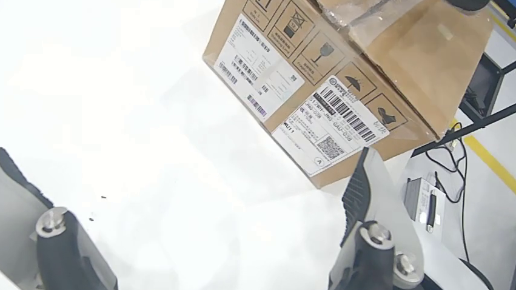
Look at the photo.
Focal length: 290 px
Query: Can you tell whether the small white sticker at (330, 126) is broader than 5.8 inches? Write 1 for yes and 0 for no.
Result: 0
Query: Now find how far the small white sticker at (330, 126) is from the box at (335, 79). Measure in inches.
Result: 2.1
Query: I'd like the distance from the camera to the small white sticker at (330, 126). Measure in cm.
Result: 30.4
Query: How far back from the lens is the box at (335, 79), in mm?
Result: 273
